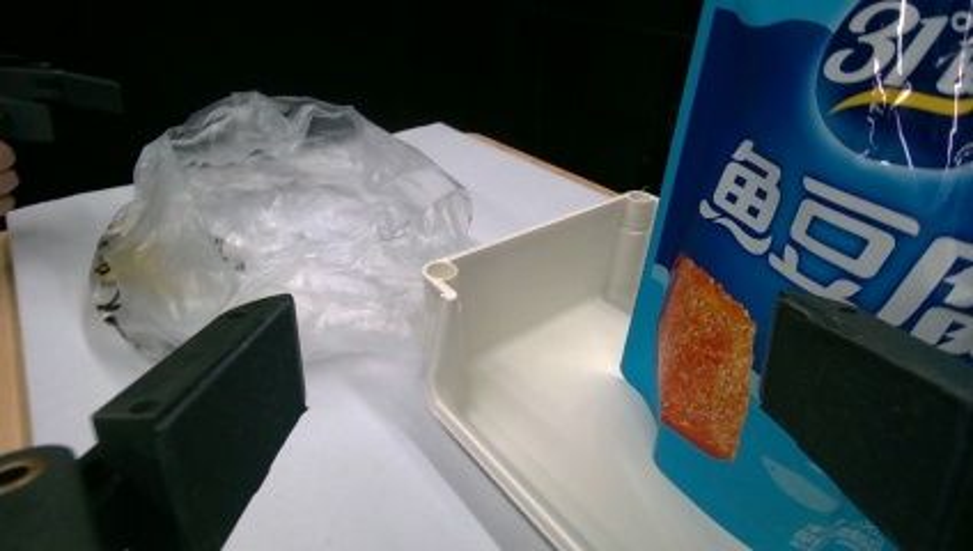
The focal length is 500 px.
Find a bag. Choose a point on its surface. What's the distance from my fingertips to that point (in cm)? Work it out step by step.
Where the fingertips would meet: pixel (525, 304), depth ≈ 11.2 cm
Bag: pixel (287, 230), depth ≈ 43.4 cm
Forward = object depth − fingertip depth = 43.4 − 11.2 = 32.2 cm
Right of the fingertips ≈ -18.1 cm
Down from the fingertips ≈ -4.5 cm
Total distance = √(forward² + right² + down²) = √(32.2² + (-18.1)² + (-4.5)²) = 37.2 cm
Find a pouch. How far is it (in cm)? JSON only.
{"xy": [802, 230], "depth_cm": 18.0}
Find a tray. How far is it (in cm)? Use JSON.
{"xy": [506, 345], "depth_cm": 33.0}
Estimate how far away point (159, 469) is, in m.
0.054
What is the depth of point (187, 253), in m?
0.291
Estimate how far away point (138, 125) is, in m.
1.067
